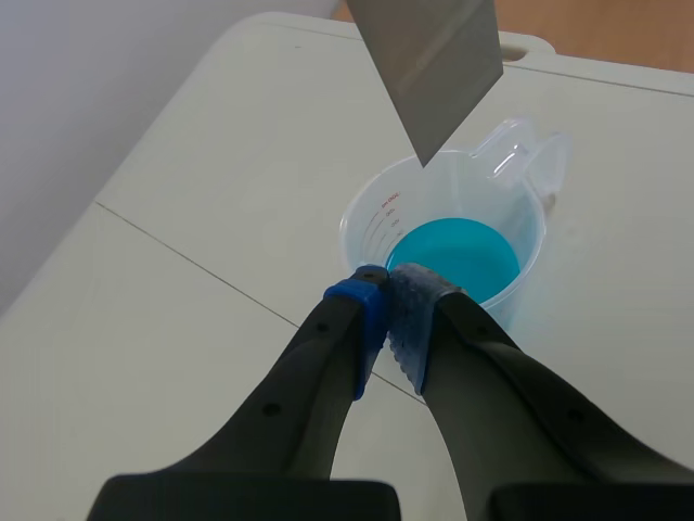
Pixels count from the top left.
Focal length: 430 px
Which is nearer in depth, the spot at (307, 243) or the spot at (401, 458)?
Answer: spot at (401, 458)
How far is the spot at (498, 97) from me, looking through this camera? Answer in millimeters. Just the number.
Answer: 317
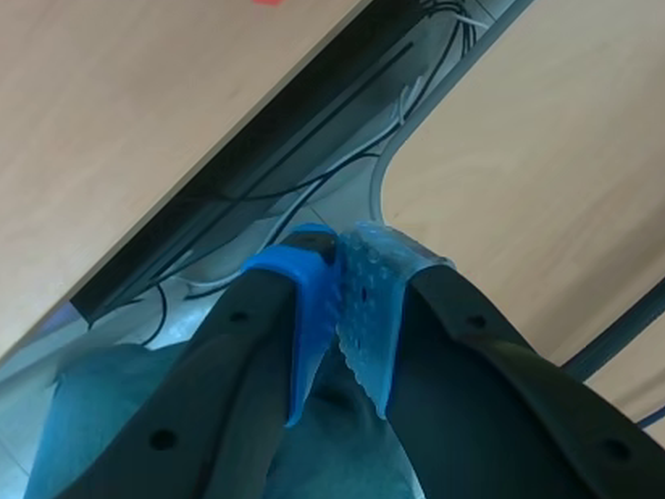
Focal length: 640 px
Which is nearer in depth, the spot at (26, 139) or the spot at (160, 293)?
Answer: spot at (26, 139)
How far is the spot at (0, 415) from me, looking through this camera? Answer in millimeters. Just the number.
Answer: 657
